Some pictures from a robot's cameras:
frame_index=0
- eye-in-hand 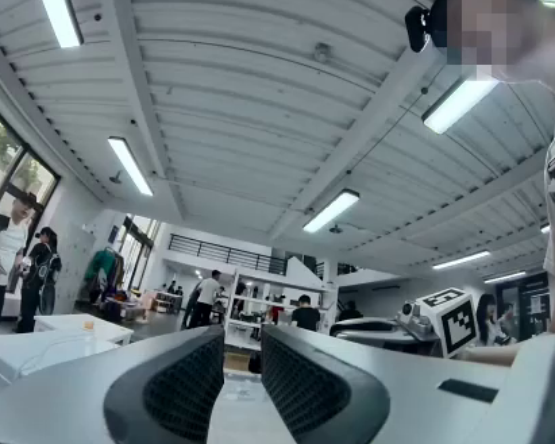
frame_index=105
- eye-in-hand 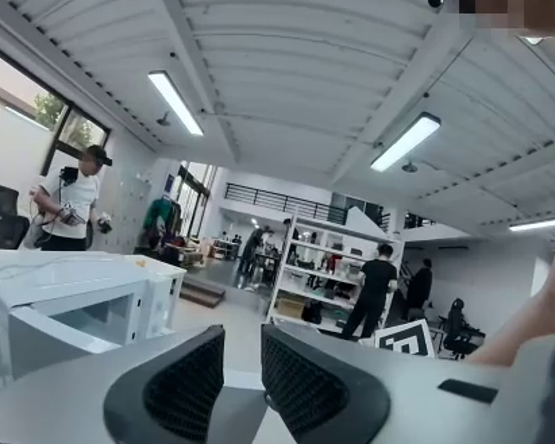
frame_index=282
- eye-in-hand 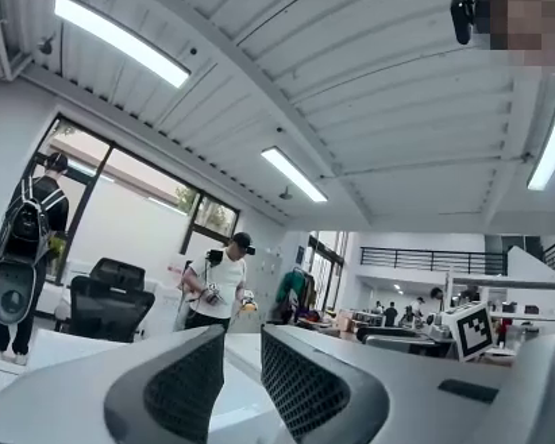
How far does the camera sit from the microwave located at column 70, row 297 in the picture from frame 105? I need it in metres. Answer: Approximately 0.24 m.
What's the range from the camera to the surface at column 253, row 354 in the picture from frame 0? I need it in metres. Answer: Approximately 3.24 m.
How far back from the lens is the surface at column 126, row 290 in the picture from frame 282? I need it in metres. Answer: Approximately 0.98 m.
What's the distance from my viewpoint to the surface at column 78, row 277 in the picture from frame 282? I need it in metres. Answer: Approximately 0.81 m.
